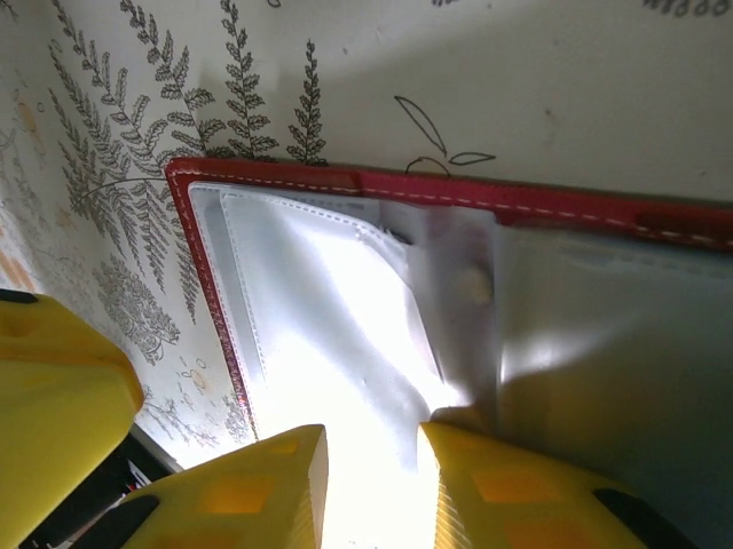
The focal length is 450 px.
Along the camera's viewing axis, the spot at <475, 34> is 5.8cm out.
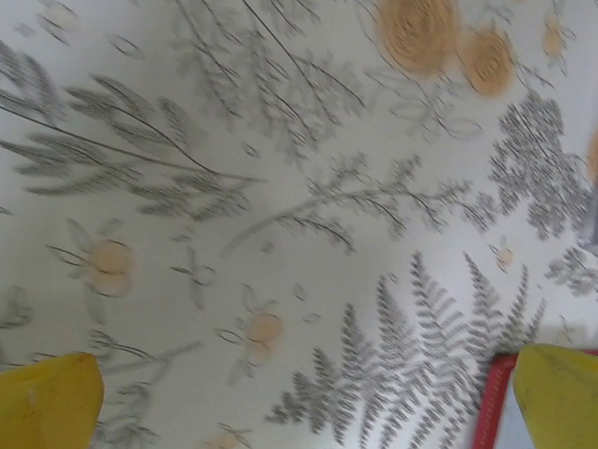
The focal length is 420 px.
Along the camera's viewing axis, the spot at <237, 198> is 13.9cm out.
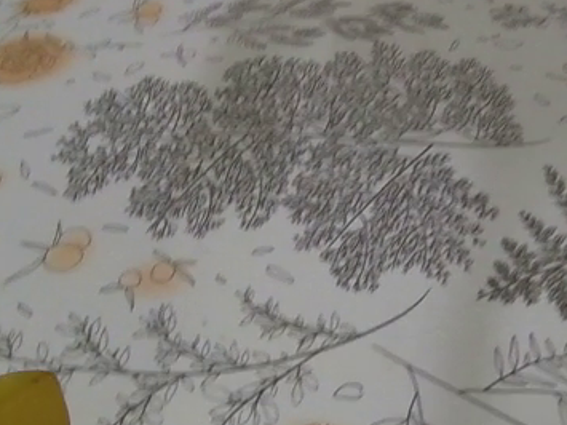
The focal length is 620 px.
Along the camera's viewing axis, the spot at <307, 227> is 18.7cm out.
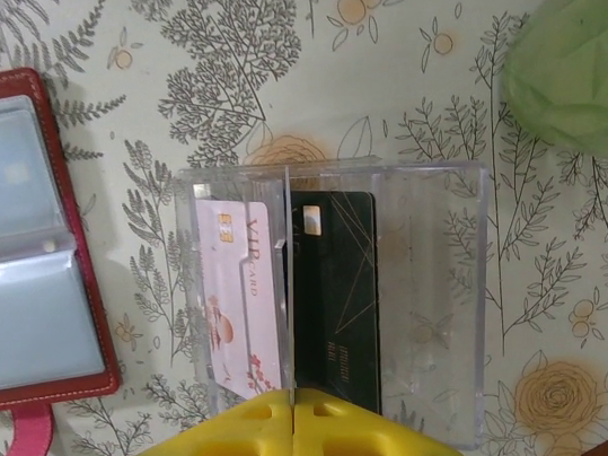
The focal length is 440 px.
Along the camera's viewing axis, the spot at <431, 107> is 19.9cm out.
